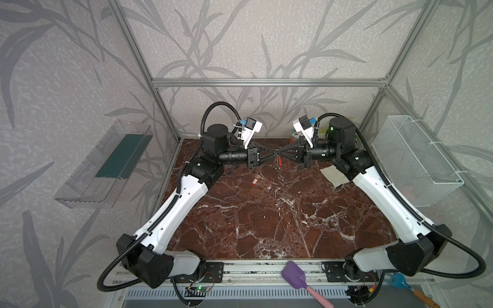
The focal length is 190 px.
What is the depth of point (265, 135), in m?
1.274
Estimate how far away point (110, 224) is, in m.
0.729
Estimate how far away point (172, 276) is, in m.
0.736
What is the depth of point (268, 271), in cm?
76.7
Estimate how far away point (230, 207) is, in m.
0.932
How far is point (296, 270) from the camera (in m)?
0.747
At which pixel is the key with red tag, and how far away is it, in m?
(257, 177), 1.050 m
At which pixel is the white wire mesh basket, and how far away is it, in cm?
(424, 174), 63.1 cm
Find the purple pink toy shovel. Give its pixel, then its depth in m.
(292, 274), 0.736 m
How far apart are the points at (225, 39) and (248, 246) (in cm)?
91.9
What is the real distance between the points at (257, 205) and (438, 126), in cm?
81.2
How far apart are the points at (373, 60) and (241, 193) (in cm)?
91.8
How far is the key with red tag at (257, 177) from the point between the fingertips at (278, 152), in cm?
46.2
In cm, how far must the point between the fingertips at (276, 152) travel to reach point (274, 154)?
1.3
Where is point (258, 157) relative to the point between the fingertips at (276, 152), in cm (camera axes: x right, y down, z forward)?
-5.8, 1.6, -2.4
